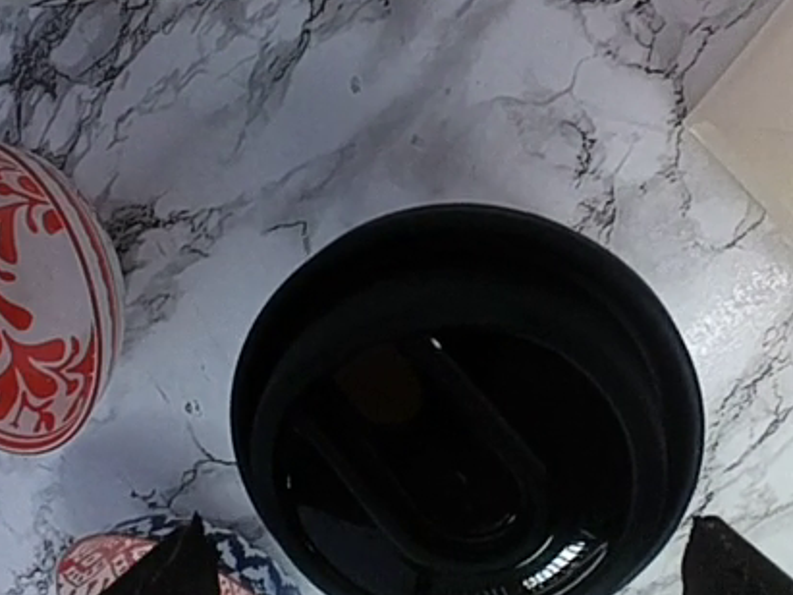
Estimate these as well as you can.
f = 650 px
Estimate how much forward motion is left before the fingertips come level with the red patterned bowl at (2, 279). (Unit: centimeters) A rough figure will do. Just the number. 13
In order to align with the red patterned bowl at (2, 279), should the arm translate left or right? left
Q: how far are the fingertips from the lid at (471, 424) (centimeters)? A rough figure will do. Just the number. 2
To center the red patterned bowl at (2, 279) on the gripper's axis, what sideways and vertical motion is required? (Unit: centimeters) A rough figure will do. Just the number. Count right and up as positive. -18, -3
